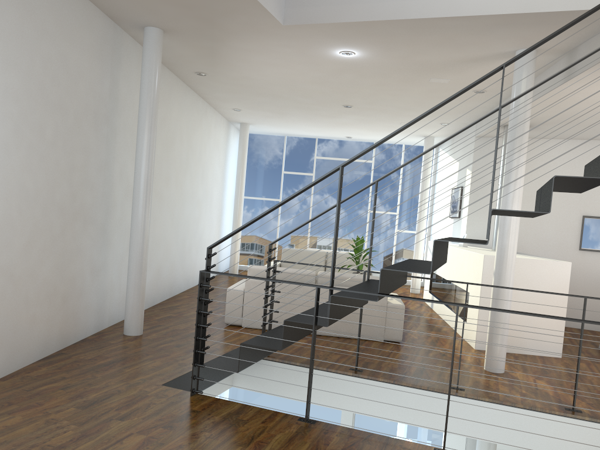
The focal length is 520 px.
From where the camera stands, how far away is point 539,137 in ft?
20.1

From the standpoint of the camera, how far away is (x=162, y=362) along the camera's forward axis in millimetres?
3482

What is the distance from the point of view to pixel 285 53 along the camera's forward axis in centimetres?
437

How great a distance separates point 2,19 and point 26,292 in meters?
1.52

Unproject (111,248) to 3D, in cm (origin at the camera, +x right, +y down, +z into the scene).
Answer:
(-154, 8, 424)

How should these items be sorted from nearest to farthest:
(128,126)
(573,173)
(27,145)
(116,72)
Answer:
(27,145)
(116,72)
(128,126)
(573,173)

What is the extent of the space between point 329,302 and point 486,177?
14.6 ft

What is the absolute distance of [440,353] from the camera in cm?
437

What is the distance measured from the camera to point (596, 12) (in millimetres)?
3087

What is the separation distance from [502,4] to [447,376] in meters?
2.49

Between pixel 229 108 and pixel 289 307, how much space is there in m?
3.42

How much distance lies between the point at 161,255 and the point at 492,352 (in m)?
3.37

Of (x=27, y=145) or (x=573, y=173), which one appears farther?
(x=573, y=173)

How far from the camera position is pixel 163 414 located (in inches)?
103

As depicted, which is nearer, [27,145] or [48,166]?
[27,145]

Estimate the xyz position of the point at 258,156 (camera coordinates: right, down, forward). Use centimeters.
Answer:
(-74, -144, 913)

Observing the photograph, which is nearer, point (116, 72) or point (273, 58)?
point (116, 72)

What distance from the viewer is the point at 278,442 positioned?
2414 mm

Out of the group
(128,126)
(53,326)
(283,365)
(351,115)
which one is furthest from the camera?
(351,115)

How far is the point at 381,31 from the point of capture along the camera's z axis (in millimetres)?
3692

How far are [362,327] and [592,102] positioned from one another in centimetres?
271

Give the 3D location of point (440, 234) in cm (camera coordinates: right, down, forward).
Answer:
(218, -7, 802)

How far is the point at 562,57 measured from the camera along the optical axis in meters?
3.90
